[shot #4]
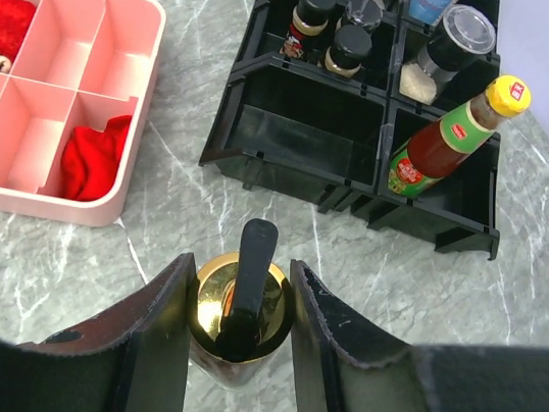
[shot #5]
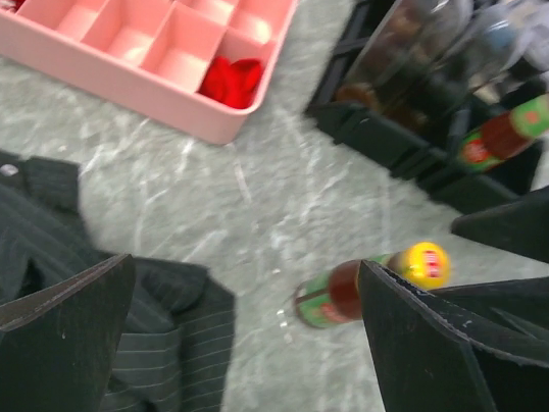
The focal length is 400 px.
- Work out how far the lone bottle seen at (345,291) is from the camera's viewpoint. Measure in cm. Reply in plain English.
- The scene depth at the lone bottle seen at (345,291) is 33.1 cm.
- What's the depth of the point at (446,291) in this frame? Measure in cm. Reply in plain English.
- The camera's distance to the point at (446,291) comes out to 23.2 cm.
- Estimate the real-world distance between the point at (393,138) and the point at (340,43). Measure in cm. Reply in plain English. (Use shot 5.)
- Between the point at (393,138) and the point at (340,43), the distance is 18.2 cm.
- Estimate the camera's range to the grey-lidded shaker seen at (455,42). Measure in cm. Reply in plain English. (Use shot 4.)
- The grey-lidded shaker seen at (455,42) lies at roughly 41.5 cm from the camera.
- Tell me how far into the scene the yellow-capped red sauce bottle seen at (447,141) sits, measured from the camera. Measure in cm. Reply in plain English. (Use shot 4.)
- The camera's distance to the yellow-capped red sauce bottle seen at (447,141) comes out to 36.4 cm.
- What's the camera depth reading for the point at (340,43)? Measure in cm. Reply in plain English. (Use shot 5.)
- The point at (340,43) appears at a camera distance of 56.7 cm.
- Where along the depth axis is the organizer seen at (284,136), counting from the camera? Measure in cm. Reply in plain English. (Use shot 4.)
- The picture puts the organizer seen at (284,136) at a depth of 48.4 cm.
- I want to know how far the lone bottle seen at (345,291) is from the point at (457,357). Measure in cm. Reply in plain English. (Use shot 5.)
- The lone bottle seen at (345,291) and the point at (457,357) are 26.2 cm apart.
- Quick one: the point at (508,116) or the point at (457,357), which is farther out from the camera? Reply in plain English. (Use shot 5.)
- Of the point at (457,357) and the point at (508,116), the one with the larger depth is the point at (508,116).
